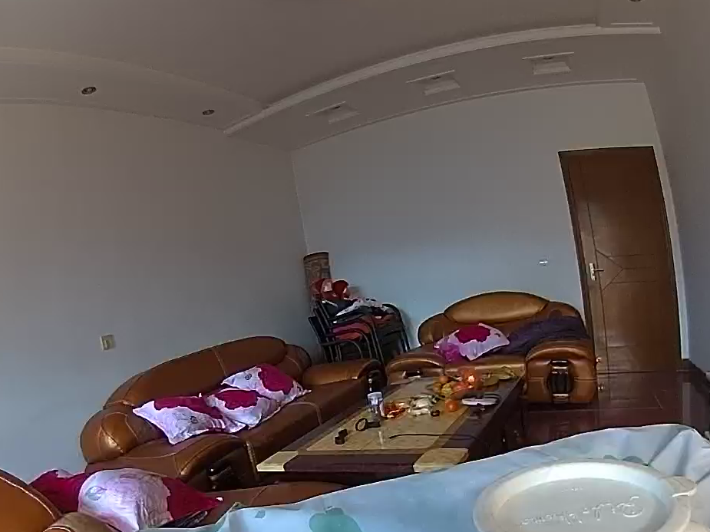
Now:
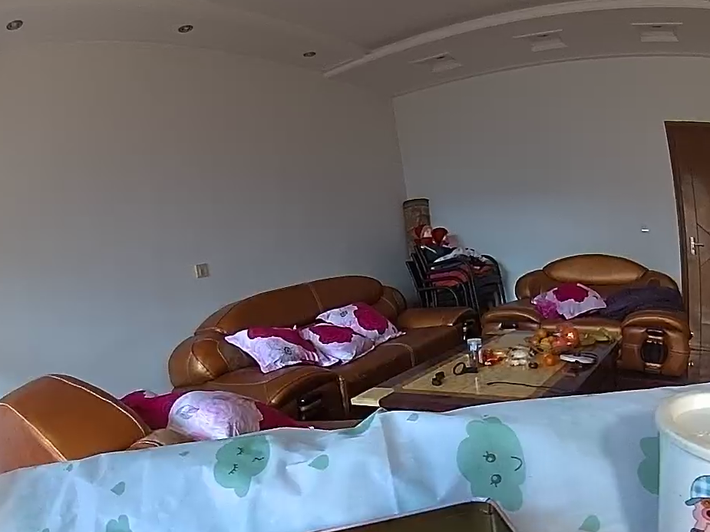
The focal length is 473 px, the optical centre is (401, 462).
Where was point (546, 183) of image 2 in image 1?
[443, 226]
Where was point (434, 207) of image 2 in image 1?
[333, 260]
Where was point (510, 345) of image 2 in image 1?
[411, 394]
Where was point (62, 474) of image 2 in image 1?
out of view
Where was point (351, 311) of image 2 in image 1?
[255, 373]
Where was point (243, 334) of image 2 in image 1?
[150, 405]
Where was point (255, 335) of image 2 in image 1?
[162, 406]
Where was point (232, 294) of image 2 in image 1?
[139, 364]
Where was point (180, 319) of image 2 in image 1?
[89, 393]
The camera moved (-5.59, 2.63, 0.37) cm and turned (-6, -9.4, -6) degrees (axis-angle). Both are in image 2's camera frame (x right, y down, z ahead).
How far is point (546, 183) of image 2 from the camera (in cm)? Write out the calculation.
In image 1: (443, 226)
Lens distortion: too large to triangulate
Depth by eye ≈ 356.0 cm
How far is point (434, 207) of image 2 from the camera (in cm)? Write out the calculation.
In image 1: (333, 260)
Lens distortion: too large to triangulate
Depth by eye ≈ 415.0 cm
